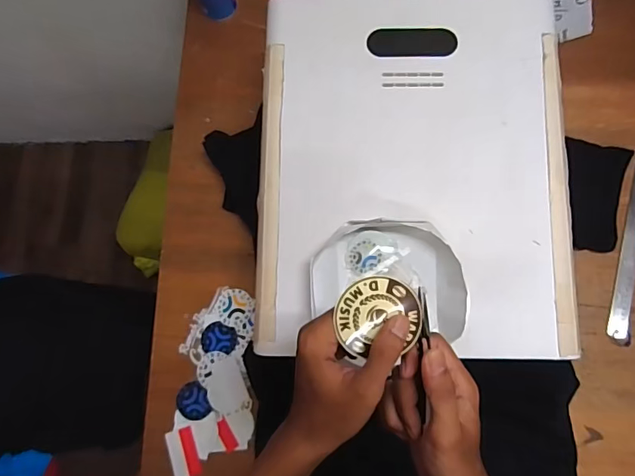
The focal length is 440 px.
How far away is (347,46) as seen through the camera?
24.54 inches

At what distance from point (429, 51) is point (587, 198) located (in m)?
0.373

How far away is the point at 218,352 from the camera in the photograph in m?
0.713

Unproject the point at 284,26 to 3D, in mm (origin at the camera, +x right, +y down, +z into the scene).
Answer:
(-44, -298, 640)

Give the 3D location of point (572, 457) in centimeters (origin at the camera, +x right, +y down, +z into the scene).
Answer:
(38.0, 32.6, 63.0)

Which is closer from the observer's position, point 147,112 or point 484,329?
point 484,329

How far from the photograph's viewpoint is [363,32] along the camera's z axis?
0.624m

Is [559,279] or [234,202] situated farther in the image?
[234,202]

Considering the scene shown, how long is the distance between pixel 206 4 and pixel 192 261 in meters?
0.465

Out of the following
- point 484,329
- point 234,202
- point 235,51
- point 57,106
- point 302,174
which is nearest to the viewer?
point 484,329

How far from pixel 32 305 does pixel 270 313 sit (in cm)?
61.2

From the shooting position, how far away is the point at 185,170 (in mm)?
783

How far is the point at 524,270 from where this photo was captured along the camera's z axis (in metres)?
0.543

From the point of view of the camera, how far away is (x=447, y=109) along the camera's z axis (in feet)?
1.929

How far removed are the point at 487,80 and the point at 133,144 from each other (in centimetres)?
145.9

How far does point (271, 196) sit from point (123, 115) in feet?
4.993

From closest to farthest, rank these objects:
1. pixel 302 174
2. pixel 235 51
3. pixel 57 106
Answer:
pixel 302 174 < pixel 235 51 < pixel 57 106

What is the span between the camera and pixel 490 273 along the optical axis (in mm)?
545

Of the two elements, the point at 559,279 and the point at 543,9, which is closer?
the point at 559,279

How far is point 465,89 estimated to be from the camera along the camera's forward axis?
590mm

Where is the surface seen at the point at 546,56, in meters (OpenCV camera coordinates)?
(0.313, -0.247, 0.592)

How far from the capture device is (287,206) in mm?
590

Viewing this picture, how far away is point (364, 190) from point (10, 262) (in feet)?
5.066
